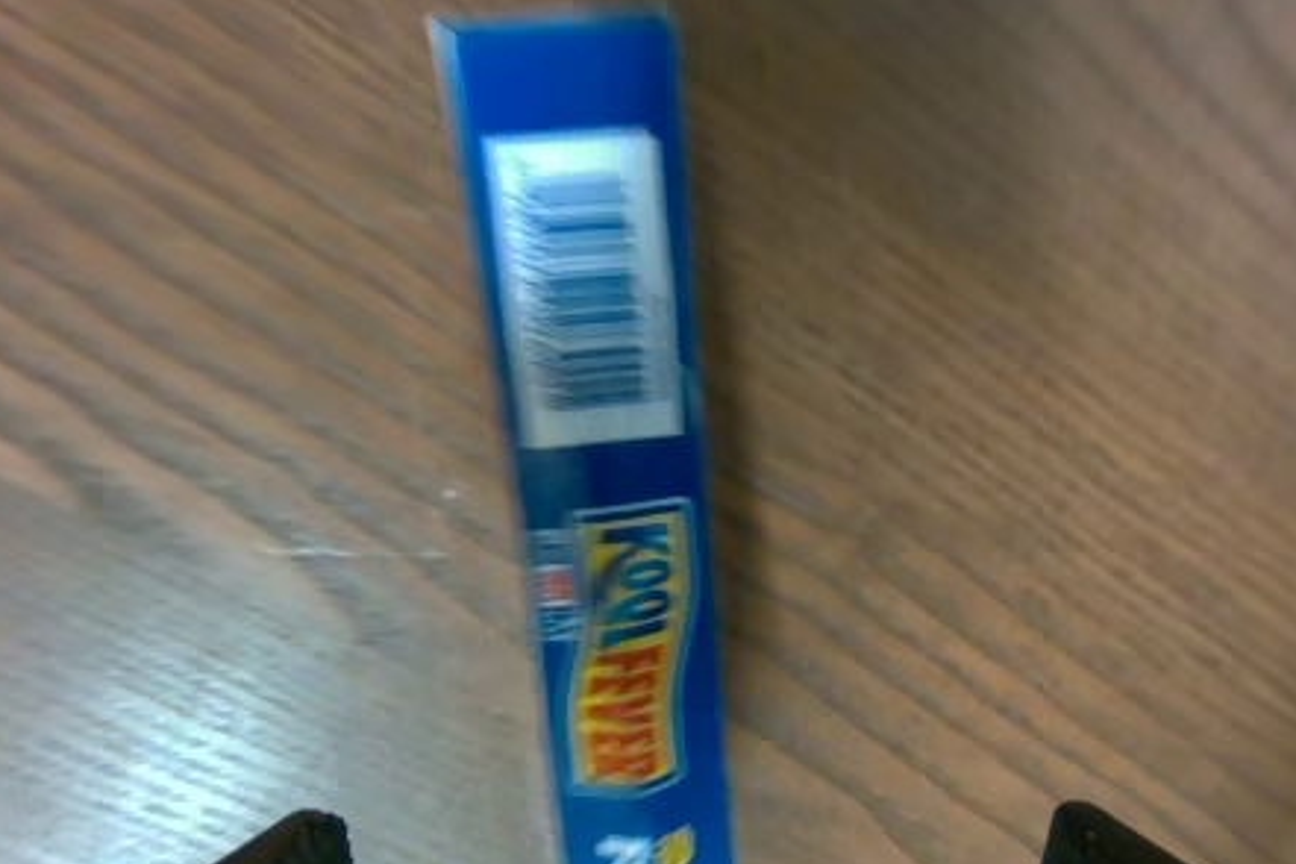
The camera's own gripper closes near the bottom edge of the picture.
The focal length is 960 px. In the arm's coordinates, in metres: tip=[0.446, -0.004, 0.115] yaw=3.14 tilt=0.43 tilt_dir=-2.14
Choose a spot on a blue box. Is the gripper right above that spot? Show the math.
Blue box: at (559, 80)
Where the gripper would land: (633, 793)
Gap right in the image: about -0.007 m
Gap up in the image: about 0.080 m
Image right, in the arm's axes = (cos(yaw), sin(yaw)) = (cos(3.14), sin(3.14)) = (-1.000, 0.002)
Image up, in the arm's axes = (-sin(yaw), cos(yaw)) = (-0.002, -1.000)
Move = gap right * image right + gap up * image up = -0.007 * (-1.000, 0.002) + 0.080 * (-0.002, -1.000) = (0.007, -0.080) m
Goal = tip + move = (0.446, -0.004) + (0.007, -0.080) = (0.453, -0.084) m
Distance to move = sqrt(0.007^2 + (-0.080)^2) = 0.080 m
Lined up (within 0.02 m)? 0.080 >= 0.02, so no
